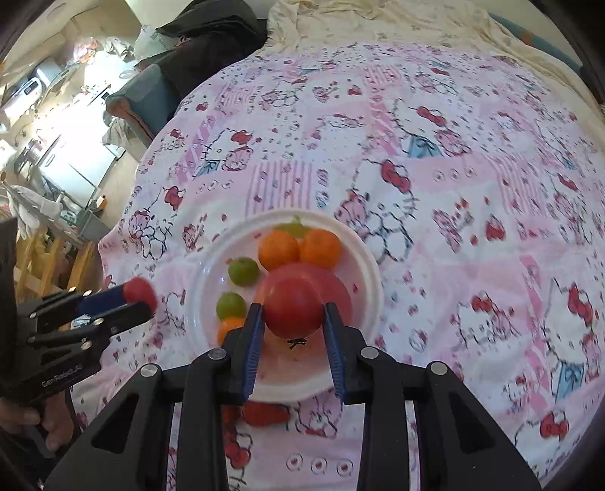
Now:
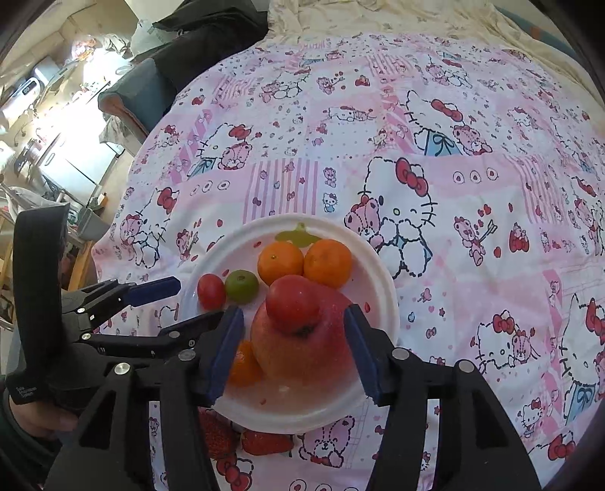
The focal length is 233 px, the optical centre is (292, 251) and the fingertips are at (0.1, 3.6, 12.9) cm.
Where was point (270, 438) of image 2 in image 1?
[267, 408]
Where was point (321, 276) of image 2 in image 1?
[314, 260]
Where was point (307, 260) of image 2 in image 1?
[302, 248]
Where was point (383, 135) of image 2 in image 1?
[370, 140]
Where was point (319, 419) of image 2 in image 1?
[313, 387]
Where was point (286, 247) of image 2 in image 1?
[283, 238]
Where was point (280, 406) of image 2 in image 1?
[278, 376]
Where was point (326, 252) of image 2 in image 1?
[319, 241]
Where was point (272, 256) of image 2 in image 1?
[270, 245]
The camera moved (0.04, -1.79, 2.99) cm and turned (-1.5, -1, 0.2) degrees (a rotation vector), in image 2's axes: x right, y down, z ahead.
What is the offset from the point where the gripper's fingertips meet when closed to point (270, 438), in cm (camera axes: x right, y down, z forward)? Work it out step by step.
Match in image 1: (267, 408)
Lens distortion: too large to triangulate
Depth ≈ 14.0 cm
Right of the camera ≈ -1.8 cm
Down from the camera ≈ 15.0 cm
Offset = (right, down, depth) - fingertips = (-1.8, 15.0, 14.0) - (0.1, 3.6, 12.9) = (-1.9, 11.4, 1.1) cm
Would closing now pinch that exact spot? no
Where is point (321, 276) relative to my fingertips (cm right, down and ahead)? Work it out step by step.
Match in image 1: (314, 260)
Lens distortion: small
With the camera's turn undone = (314, 260) rotated by (1.5, 1, -0.2) degrees = (318, 254)
Shift in y = 254 - 276 = -22 px
Pixels from centre = 254 - 251 = 3 px
Depth = (focal length × move down - pixels from centre × move ahead) / shift = (233 × (-1.79) - 3 × 2.99) / (-22) = (-417.07 - 8.97) / (-22) = -426.04 / (-22) = 19.4 cm
Right of the camera = (x - centre x) × depth / focal length = (321 - 292) × 19.4 / 233 = 2.4 cm
Down from the camera = (y - centre y) × depth / focal length = (276 - 251) × 19.4 / 233 = 2.1 cm
Offset = (right, down, depth) - fingertips = (2.4, 2.1, 19.4) - (0.1, 3.6, 12.9) = (2.3, -1.5, 6.5) cm
Would closing now pinch that exact spot? no
